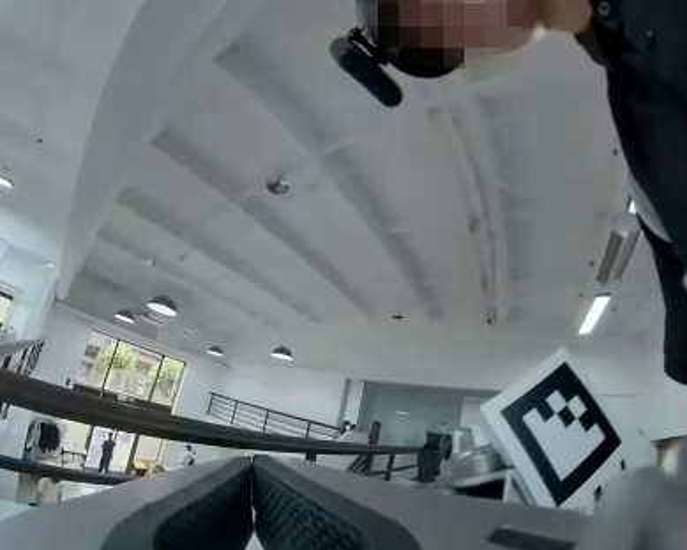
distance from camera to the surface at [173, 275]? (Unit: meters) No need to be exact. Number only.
4.9
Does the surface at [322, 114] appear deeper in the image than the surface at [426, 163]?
no
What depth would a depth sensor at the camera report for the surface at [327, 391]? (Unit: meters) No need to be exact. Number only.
5.8
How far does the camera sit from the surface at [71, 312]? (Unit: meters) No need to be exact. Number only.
4.1
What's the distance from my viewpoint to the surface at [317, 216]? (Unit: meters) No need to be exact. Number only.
3.7
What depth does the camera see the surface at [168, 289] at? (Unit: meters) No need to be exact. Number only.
5.4
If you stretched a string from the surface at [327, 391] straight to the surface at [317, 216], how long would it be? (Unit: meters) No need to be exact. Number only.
4.0
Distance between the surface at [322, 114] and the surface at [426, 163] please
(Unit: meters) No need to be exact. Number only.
1.1
